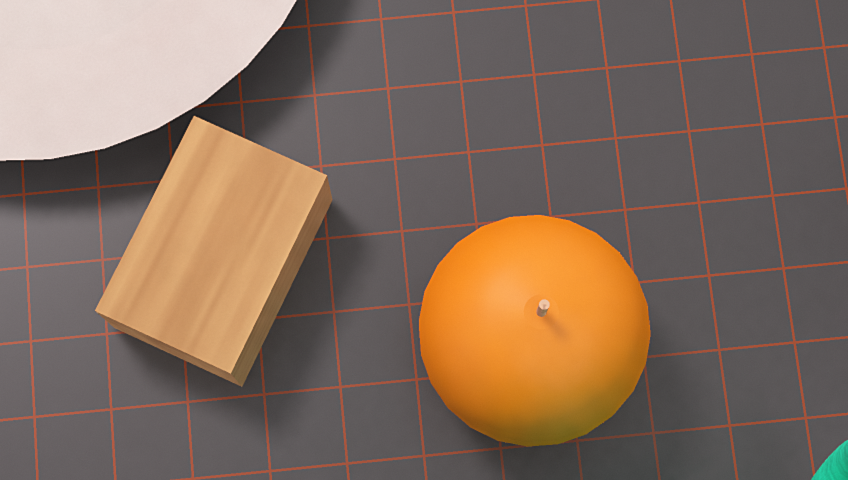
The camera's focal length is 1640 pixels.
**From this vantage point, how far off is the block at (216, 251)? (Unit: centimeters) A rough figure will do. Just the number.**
43

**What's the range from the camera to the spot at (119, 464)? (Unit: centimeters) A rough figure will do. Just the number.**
45

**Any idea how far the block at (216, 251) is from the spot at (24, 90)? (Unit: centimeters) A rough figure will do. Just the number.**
8

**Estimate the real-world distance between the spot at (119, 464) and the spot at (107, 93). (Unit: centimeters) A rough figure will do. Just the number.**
10

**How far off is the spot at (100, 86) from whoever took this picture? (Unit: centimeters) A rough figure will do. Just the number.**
46

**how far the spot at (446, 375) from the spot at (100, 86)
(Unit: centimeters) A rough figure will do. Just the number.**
13

